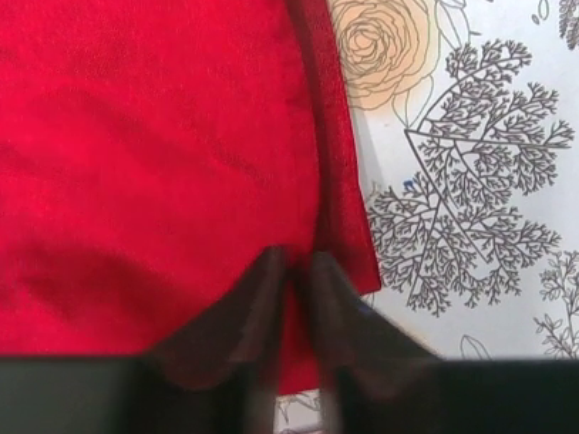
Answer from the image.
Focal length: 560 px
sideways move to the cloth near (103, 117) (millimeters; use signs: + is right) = -57
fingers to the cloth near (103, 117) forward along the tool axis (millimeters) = 38
